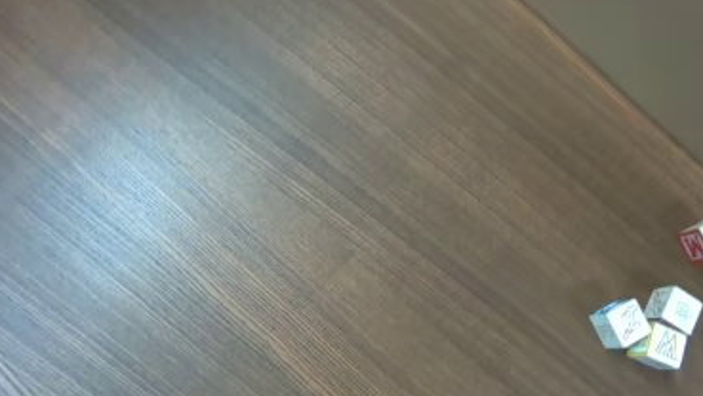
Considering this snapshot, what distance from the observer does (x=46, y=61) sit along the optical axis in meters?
0.495

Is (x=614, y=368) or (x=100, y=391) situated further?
(x=614, y=368)

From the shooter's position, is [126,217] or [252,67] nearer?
[126,217]

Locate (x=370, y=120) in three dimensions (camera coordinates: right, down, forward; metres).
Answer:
(0.017, -0.064, 0.521)

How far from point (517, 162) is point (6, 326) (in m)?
0.411

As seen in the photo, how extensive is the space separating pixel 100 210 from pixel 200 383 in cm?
14.8

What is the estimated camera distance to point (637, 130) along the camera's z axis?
1.832 ft

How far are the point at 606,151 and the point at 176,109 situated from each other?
1.220 ft

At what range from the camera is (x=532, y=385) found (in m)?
0.479

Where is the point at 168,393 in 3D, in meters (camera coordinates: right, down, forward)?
(-0.129, 0.139, 0.441)

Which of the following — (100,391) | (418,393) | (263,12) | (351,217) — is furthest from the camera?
(263,12)

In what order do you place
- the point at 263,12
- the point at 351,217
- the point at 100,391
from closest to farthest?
the point at 100,391 < the point at 351,217 < the point at 263,12

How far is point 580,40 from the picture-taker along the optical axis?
0.565m

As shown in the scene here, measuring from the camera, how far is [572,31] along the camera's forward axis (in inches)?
22.18

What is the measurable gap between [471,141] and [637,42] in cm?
16.8

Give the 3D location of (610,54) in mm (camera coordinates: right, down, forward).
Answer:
(235, -130, 551)

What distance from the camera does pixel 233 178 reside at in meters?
0.490

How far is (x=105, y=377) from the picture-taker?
0.438 m

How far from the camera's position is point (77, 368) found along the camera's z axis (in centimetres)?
43.8

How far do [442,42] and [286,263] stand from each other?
0.241 meters

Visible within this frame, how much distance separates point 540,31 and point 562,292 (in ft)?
0.797

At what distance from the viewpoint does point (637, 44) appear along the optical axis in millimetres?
527

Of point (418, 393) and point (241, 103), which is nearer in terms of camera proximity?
point (418, 393)
